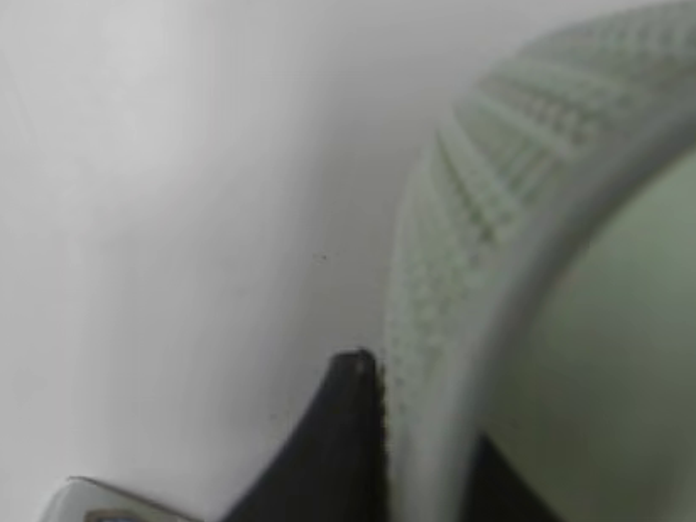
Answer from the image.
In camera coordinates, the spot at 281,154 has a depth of 8 in.
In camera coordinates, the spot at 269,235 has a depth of 9 in.
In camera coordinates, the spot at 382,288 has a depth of 9 in.
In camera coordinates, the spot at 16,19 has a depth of 8 in.
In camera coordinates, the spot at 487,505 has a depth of 3 in.
